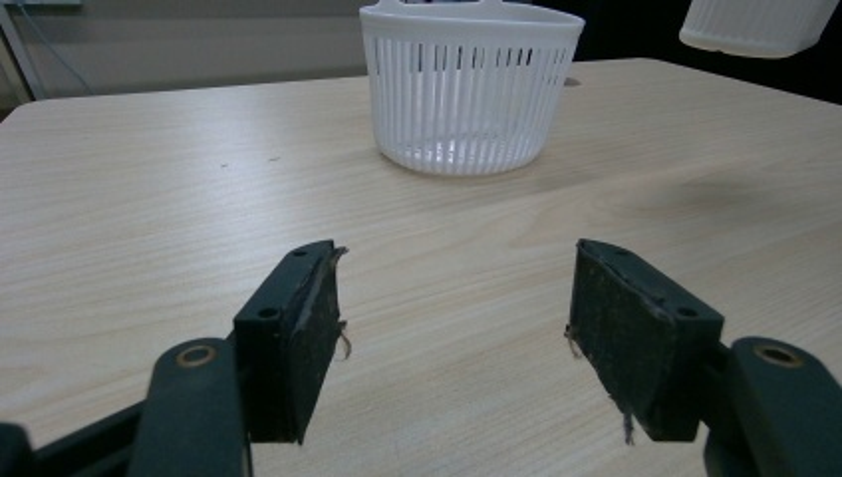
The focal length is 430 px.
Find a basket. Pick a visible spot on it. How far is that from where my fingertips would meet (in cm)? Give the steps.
Where the fingertips would meet: pixel (457, 267), depth ≈ 11.4 cm
Basket: pixel (471, 90), depth ≈ 26.1 cm
Forward = object depth − fingertip depth = 26.1 − 11.4 = 14.7 cm
Right of the fingertips ≈ 2.1 cm
Down from the fingertips ≈ -9.7 cm
Distance = √(forward² + right² + down²) = √(14.7² + 2.1² + (-9.7)²) = 17.7 cm
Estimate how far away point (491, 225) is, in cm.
24.1
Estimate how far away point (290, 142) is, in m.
0.335
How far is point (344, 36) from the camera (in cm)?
149.6
